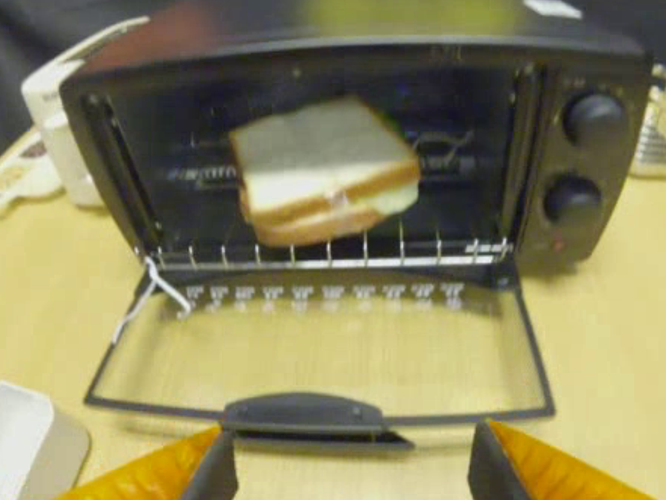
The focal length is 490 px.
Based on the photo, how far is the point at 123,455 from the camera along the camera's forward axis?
25.0 centimetres

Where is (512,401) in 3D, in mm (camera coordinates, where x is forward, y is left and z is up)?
(251, -101, -99)

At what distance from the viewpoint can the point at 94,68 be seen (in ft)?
0.800

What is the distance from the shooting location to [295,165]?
0.895 feet

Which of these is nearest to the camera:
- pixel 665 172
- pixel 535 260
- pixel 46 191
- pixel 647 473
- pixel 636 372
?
pixel 647 473

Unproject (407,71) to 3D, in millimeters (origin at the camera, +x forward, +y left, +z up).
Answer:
(243, -39, 110)

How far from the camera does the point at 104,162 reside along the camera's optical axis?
0.283 metres

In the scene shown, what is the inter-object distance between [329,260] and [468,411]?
137 mm

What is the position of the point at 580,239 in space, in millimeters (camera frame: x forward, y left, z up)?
(286, -160, 8)

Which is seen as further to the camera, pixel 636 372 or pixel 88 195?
pixel 88 195

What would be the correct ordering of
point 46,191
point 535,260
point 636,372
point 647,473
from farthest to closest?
1. point 46,191
2. point 535,260
3. point 636,372
4. point 647,473

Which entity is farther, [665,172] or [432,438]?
[665,172]

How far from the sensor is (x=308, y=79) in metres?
0.255

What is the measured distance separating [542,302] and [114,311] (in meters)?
0.319

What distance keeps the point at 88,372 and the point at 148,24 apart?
29.9cm

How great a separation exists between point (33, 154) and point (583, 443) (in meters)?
0.682

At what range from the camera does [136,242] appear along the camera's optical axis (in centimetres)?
33.1

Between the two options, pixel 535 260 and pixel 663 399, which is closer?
pixel 663 399

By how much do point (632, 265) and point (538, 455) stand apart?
0.901ft

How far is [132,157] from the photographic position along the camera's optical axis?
29.1cm

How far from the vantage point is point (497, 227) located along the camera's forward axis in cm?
29.5

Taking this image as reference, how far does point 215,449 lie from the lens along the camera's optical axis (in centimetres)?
13.4

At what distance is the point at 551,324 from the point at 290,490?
0.657 ft
